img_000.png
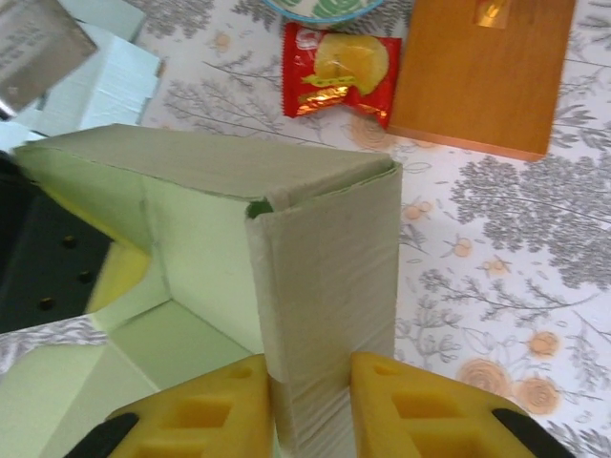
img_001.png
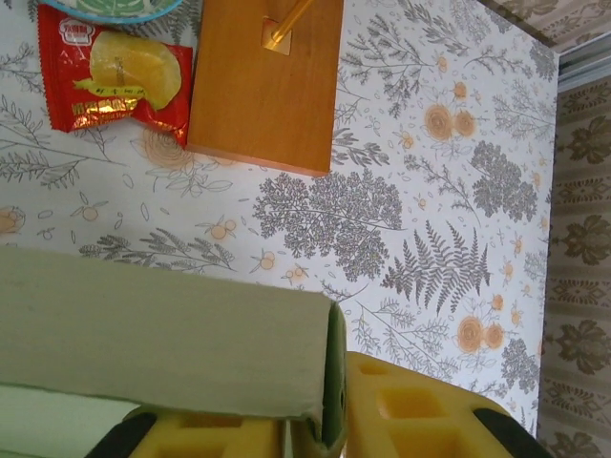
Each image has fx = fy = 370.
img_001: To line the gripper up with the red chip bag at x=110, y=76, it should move thirteen centimetres to the left and six centimetres up.
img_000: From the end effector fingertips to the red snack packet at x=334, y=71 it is twenty-six centimetres.
